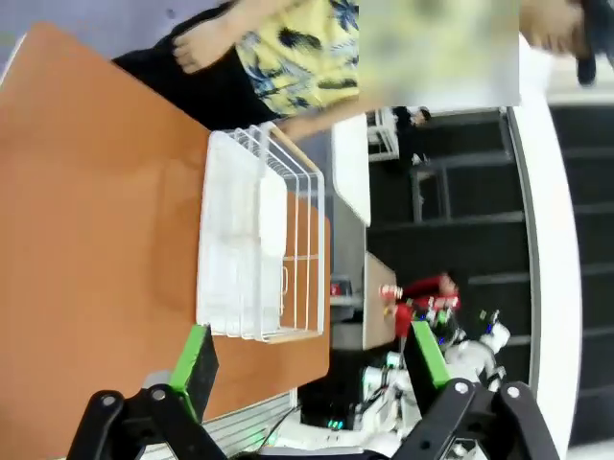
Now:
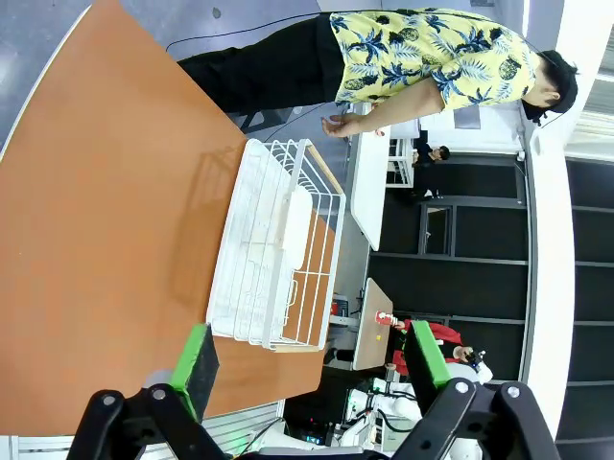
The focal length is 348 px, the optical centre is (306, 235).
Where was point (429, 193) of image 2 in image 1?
[416, 157]
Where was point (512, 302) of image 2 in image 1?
[515, 257]
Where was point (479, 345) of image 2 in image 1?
[490, 304]
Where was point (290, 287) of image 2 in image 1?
[281, 276]
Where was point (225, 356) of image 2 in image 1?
[223, 354]
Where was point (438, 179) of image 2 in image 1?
[423, 143]
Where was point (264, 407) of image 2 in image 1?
[275, 400]
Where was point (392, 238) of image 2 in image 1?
[385, 209]
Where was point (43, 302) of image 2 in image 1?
[27, 329]
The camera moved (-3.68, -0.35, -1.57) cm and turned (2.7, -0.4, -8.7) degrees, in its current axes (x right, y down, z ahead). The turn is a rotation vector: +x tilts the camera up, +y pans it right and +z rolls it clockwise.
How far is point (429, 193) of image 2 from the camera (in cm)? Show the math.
In image 1: (416, 157)
Lens distortion: small
Without the rotation = (416, 157) rotated by (-2.7, 0.4, 8.7) degrees = (427, 191)
Parallax in x = 427 - 429 = -2 px, too small to triangulate
Depth ≈ 521.2 cm
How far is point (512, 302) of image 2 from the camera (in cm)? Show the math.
In image 1: (515, 257)
Lens distortion: too large to triangulate
Depth ≈ 436.7 cm
